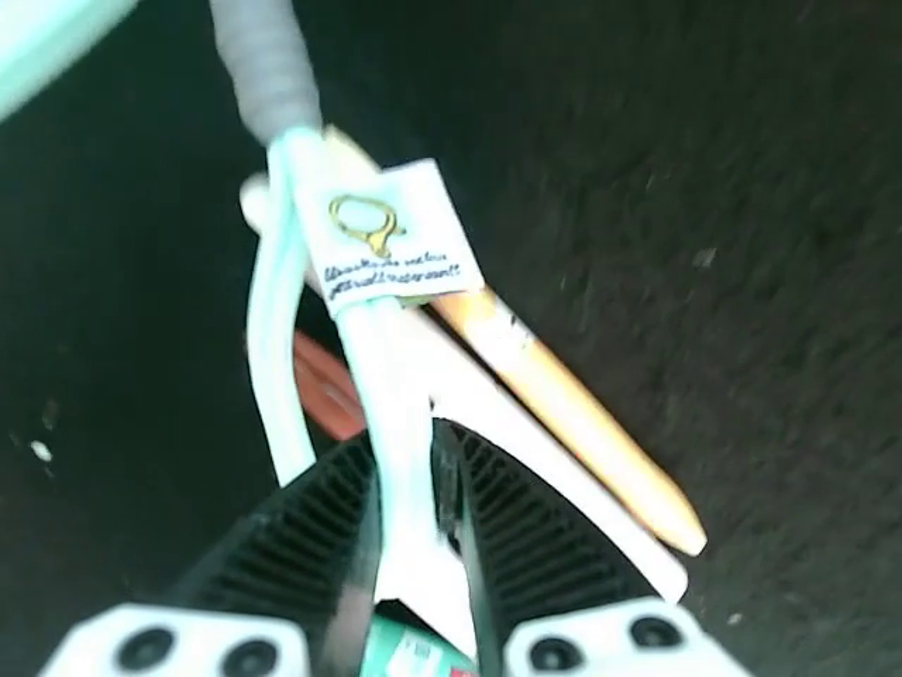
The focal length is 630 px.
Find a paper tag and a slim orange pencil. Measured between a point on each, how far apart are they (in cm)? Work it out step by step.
Paper tag: pixel (396, 247), depth ≈ 12.4 cm
Slim orange pencil: pixel (564, 409), depth ≈ 15.6 cm
Difference in the image plane ≈ 5.2 cm
Depth difference = 15.6 - 12.4 = 3.2 cm
Distance = √(difference in the image plane² + depth difference²) = √(5.2² + 3.2²) = 6.1 cm
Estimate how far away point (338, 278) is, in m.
0.118
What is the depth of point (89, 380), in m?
0.162
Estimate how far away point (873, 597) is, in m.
0.175
